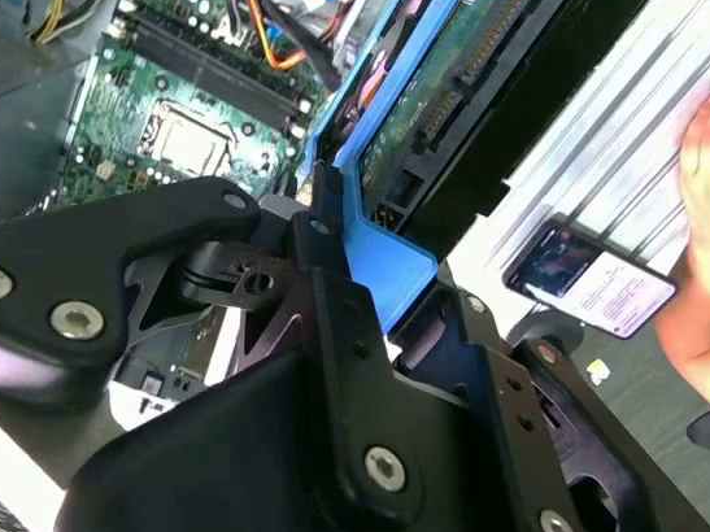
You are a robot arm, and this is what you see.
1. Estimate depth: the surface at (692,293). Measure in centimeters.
52.9 centimeters, roughly.
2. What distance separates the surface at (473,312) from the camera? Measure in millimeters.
About 122 millimeters from the camera.
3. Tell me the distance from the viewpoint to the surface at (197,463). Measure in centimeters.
Maybe 6.0 centimeters.
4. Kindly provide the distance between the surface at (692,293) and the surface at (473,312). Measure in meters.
Approximately 0.514 meters.
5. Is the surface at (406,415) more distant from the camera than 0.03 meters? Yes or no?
Yes.
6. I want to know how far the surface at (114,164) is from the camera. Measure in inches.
Maybe 16.7 inches.
